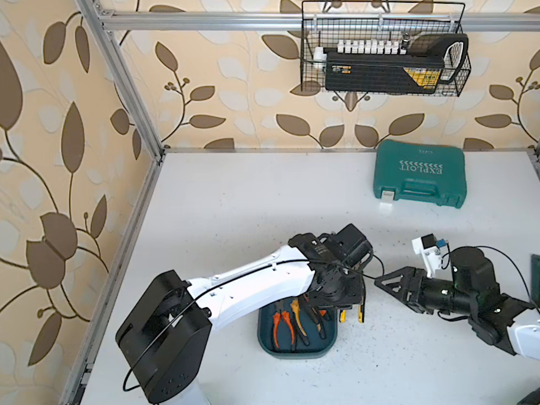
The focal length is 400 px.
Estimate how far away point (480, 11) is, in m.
0.933
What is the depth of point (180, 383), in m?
0.470
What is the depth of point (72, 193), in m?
0.871
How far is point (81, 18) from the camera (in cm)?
91.1
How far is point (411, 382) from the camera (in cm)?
82.4
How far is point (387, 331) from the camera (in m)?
0.890
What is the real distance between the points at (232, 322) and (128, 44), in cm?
81.7
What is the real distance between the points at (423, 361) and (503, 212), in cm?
48.4
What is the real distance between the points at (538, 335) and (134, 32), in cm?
104.3
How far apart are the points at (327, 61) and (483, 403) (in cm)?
75.5
